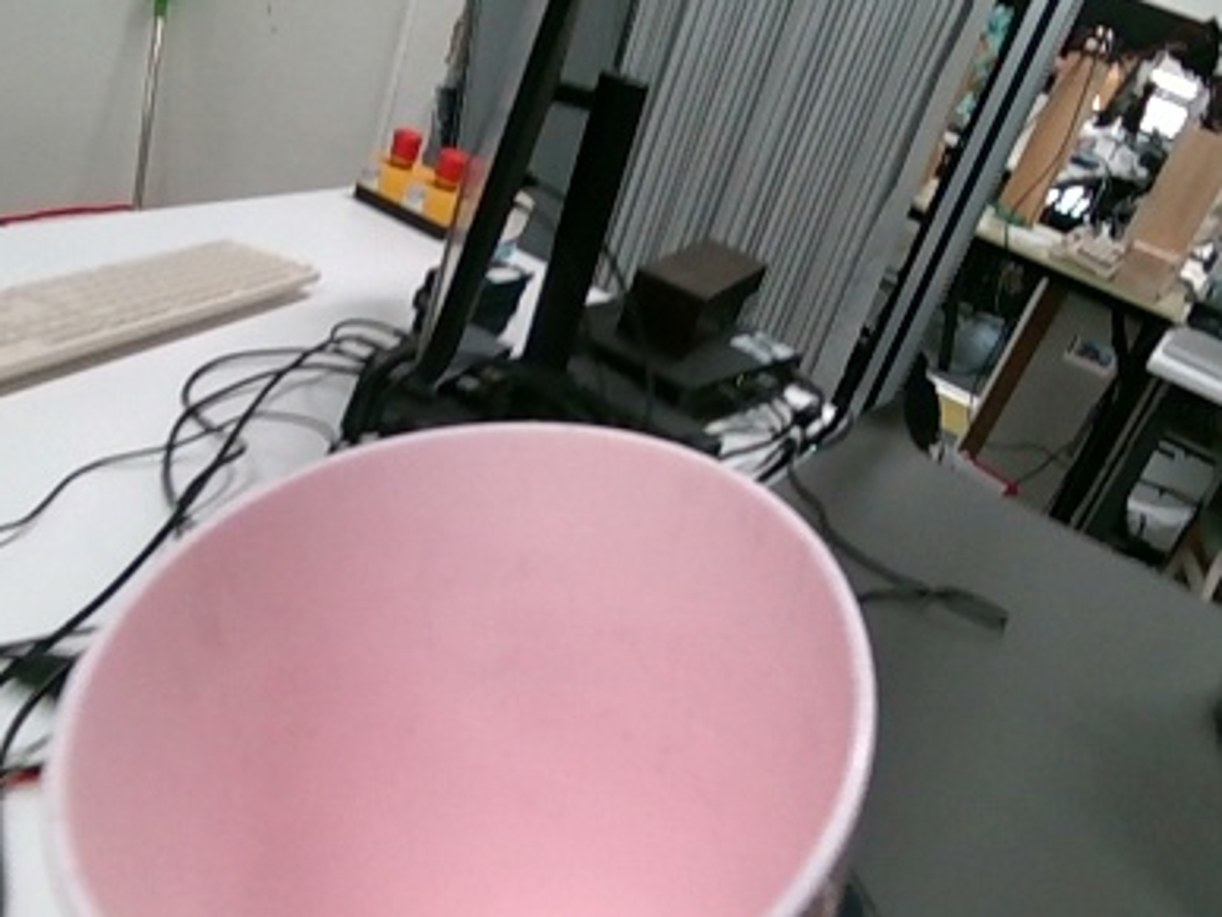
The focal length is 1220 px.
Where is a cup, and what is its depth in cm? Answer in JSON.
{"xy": [486, 761], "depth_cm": 15.8}
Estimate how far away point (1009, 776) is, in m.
0.872
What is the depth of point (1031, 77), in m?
1.249
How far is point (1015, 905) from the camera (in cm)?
74.8
